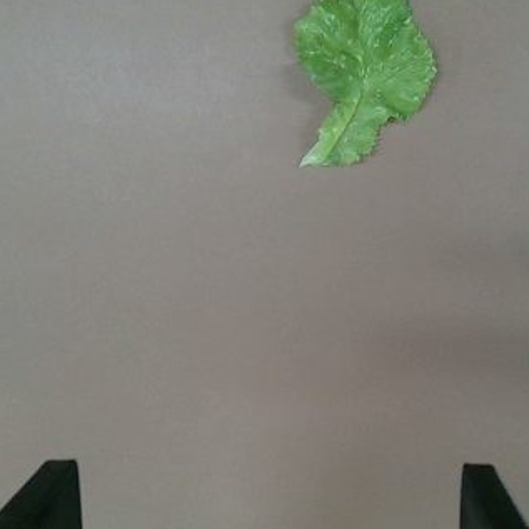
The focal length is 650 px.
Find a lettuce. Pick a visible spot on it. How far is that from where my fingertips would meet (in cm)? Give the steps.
Where the fingertips would meet: at (270, 500), depth ≈ 16.4 cm
Lettuce: at (362, 49), depth ≈ 57.2 cm
Ahead = object depth - fingertip depth = 57.2 - 16.4 = 40.8 cm
Right of the fingertips ≈ 5.7 cm
Down from the fingertips ≈ -24.5 cm
Straight-line distance = √(ahead² + right² + down²) = √(40.8² + 5.7² + (-24.5)²) = 47.9 cm
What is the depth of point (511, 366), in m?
0.624
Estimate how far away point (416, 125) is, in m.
0.591
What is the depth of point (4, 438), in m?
0.657
